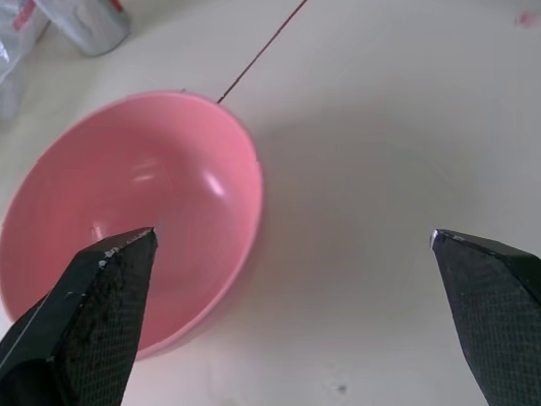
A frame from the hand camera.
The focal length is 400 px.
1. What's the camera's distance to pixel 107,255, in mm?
72mm
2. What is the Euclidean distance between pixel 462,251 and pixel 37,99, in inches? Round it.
15in
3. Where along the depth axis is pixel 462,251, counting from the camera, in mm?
89mm
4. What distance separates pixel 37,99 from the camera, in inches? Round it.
14in
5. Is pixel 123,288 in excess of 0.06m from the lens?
yes
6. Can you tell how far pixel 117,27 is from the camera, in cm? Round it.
34cm
